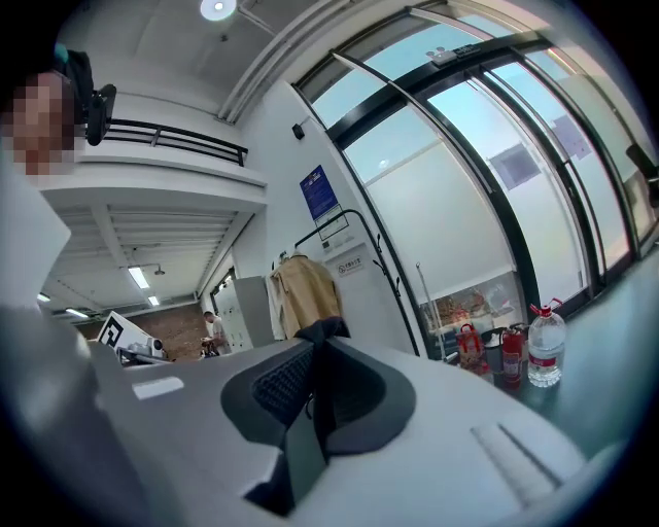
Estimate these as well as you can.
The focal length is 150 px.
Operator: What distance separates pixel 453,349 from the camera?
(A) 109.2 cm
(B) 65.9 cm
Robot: A
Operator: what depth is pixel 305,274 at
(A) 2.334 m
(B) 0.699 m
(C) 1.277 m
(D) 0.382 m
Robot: C
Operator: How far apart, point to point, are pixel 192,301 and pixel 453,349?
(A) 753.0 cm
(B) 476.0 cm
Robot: A
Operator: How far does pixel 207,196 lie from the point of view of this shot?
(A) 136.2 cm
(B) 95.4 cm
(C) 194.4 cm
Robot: A
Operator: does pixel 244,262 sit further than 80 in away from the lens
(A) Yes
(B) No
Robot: A
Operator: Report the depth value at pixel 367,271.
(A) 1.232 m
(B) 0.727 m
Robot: A
